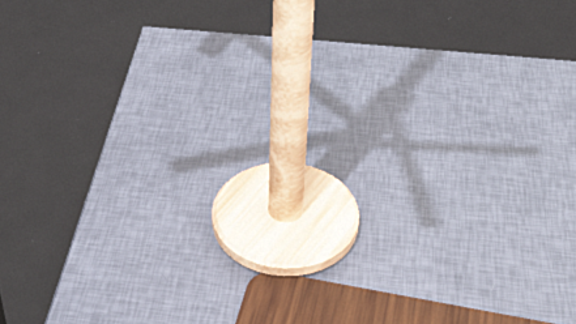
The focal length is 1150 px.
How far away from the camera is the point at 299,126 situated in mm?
760

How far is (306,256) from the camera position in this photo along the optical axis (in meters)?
0.797

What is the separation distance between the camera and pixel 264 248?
0.800 m

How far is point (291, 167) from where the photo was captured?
78.3 cm

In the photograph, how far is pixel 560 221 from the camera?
0.850m

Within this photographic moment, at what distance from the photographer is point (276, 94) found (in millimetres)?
744

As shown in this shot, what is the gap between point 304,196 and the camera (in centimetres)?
83.9

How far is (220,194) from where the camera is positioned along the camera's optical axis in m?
0.839

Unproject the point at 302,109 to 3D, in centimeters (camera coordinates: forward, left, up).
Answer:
(75.1, -0.9, 3.4)

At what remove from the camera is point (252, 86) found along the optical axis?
0.951m
